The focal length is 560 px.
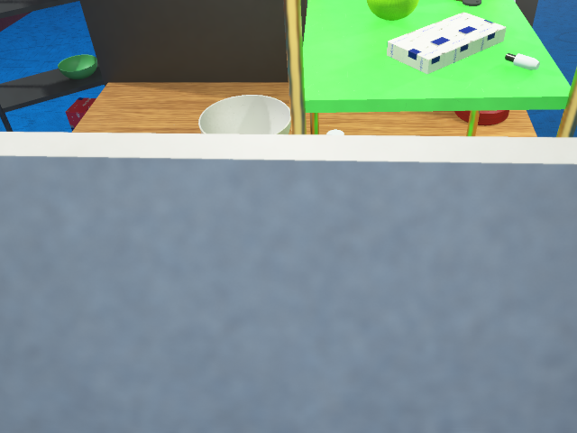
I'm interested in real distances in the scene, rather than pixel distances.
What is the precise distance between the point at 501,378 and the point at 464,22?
0.554 meters

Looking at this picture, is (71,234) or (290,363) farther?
(290,363)

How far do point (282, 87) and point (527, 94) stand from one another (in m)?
0.814

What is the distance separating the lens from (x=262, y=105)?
1.192 m

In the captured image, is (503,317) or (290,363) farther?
(290,363)

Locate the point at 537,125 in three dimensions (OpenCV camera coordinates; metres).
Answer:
(1.108, -0.403, 2.484)

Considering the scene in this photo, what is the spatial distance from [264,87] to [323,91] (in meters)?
0.742

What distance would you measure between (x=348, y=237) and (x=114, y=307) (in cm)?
14.4

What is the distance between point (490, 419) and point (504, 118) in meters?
0.960

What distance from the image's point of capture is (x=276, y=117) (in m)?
1.181

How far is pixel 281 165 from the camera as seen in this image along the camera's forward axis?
0.806 ft

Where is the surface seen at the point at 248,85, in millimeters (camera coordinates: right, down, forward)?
(-99, -323, 1393)

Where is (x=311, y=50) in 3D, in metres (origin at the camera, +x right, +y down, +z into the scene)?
(0.031, -0.219, 0.748)

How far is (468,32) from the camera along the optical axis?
71.8 centimetres

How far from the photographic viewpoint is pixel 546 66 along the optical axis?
2.227 ft

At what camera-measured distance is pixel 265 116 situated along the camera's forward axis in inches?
47.10

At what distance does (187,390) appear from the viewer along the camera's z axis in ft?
1.221

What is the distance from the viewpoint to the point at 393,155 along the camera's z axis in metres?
0.241

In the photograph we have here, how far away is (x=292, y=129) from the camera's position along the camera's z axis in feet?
2.190

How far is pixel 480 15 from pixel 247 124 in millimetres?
548
